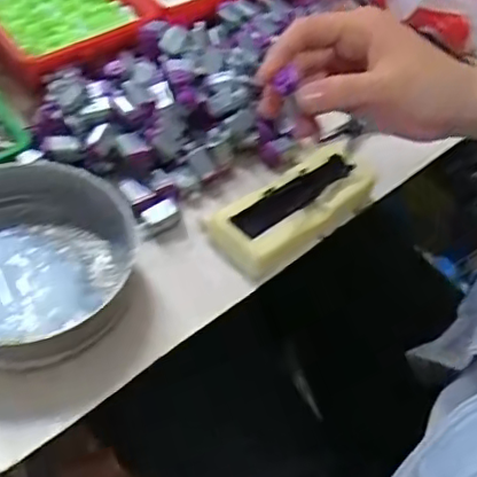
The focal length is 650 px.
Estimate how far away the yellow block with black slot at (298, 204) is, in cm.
47.7
